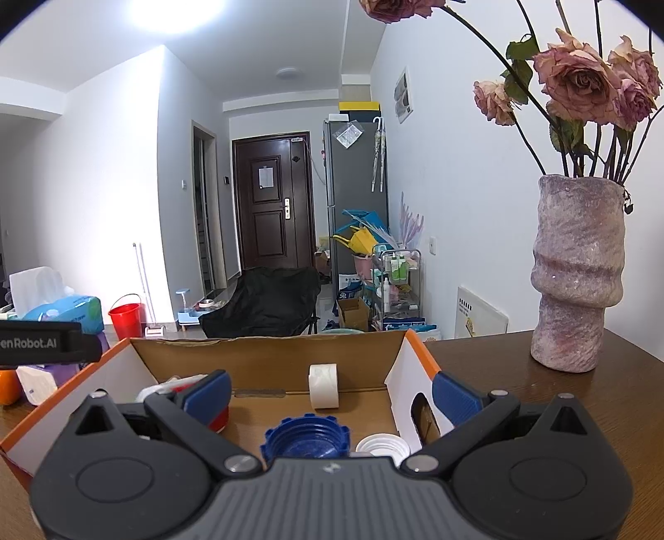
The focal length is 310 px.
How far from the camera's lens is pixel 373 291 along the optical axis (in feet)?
7.314

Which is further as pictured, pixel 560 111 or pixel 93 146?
pixel 93 146

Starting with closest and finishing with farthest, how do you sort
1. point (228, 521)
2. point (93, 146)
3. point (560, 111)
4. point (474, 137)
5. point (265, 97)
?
1. point (228, 521)
2. point (560, 111)
3. point (474, 137)
4. point (93, 146)
5. point (265, 97)

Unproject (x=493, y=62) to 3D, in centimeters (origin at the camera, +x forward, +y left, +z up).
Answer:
(71.3, -55.2, 81.8)

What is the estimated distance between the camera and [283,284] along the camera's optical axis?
5.256 ft

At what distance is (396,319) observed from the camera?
6.303 feet

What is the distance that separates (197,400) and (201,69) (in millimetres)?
3892

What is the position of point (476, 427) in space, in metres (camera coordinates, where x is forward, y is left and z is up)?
(0.069, -0.037, -0.033)

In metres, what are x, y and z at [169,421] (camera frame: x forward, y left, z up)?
(0.068, 0.042, -0.031)

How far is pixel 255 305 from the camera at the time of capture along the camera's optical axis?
1.643 metres

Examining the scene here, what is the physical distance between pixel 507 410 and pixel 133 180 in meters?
2.969

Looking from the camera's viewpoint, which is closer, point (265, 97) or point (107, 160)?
point (107, 160)

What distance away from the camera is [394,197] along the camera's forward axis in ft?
8.311

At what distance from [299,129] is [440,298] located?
370.7 cm

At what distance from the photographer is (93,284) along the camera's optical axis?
2.387 m

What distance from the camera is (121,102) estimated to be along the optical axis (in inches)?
75.77

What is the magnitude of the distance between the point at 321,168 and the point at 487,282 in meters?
3.813

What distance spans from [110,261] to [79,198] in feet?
2.531

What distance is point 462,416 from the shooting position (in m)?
0.100

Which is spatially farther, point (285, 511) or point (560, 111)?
point (560, 111)

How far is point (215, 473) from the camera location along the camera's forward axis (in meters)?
0.053

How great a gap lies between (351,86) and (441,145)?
2438 millimetres

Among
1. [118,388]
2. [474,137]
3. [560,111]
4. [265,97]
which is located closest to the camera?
[560,111]
